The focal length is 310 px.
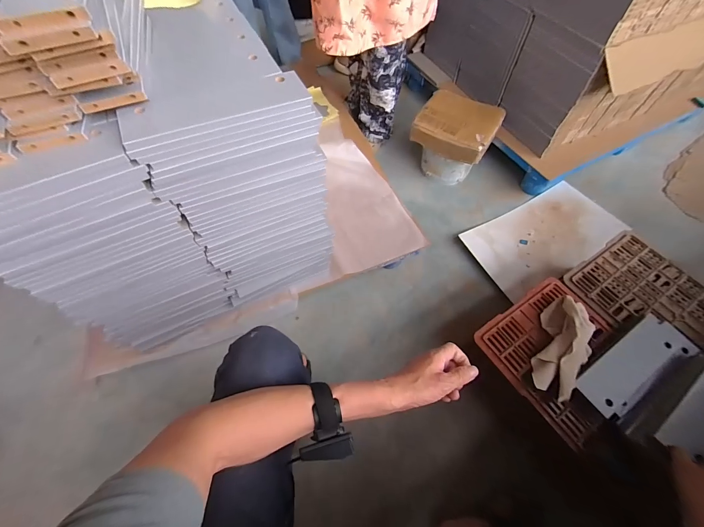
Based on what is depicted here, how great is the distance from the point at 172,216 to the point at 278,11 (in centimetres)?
125.0

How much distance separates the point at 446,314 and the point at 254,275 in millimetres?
591

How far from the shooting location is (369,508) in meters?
0.770

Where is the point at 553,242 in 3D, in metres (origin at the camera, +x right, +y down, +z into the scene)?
(0.692, -0.073, 1.053)

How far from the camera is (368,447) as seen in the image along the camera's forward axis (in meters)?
0.813

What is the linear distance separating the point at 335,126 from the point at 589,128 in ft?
2.988

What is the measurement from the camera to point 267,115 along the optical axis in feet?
1.539

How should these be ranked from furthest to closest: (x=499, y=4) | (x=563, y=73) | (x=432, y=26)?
(x=432, y=26) → (x=499, y=4) → (x=563, y=73)

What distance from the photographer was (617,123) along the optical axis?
43.06 inches

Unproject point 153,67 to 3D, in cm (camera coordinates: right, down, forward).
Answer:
(-43.7, -43.2, 67.6)

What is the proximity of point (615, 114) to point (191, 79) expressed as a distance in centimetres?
134.3

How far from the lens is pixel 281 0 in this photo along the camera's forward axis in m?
1.270

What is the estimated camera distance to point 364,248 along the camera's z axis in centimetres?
100.5

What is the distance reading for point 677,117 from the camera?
110.6cm

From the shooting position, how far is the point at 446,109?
3.553ft

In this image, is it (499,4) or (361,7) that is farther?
(499,4)

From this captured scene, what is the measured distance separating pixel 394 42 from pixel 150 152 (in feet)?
2.833

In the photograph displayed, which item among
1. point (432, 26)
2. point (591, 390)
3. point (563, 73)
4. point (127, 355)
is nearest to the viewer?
point (591, 390)

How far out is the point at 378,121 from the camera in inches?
49.53

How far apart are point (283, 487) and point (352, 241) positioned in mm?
698

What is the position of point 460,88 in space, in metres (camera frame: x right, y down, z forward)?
(0.454, -0.734, 1.287)

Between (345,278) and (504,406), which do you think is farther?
(345,278)

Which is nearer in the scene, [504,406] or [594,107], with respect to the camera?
[504,406]
